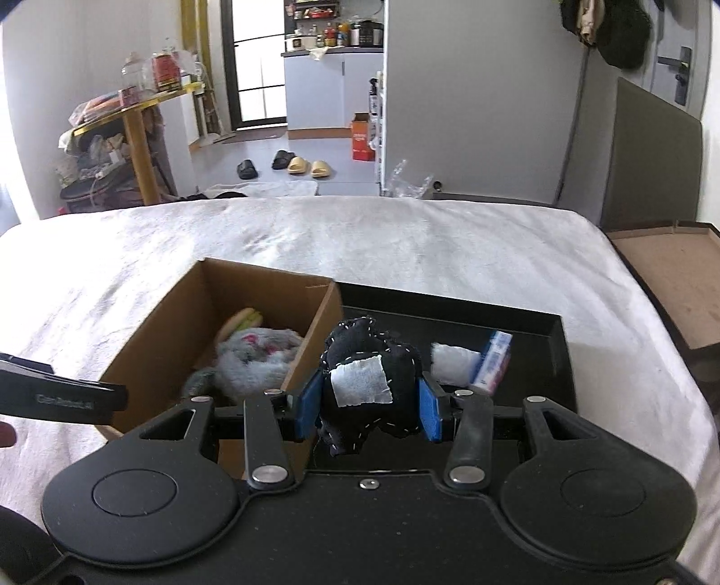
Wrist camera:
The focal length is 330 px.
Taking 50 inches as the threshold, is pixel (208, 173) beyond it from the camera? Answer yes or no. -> Yes
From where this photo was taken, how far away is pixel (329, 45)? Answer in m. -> 1.969
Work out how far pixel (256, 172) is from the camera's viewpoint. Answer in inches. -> 67.6
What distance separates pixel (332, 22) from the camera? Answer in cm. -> 193.2
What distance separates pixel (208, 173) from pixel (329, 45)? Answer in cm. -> 131.1
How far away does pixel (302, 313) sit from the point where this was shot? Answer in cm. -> 29.1
